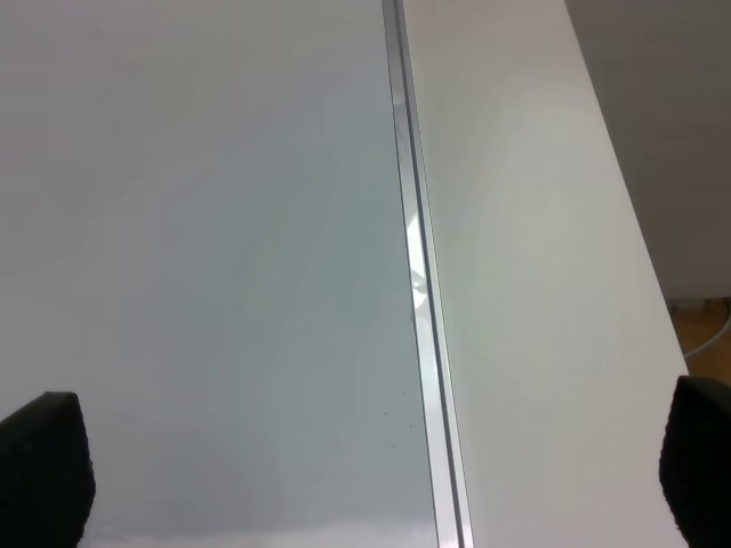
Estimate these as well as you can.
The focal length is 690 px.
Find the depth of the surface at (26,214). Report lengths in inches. 17.8 inches
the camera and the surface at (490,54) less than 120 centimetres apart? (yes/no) yes
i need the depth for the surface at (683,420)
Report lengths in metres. 0.115 metres
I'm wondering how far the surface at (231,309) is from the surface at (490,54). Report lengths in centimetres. 32.5 centimetres
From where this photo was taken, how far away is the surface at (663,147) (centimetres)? 97.0 centimetres
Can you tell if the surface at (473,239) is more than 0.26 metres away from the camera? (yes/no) yes
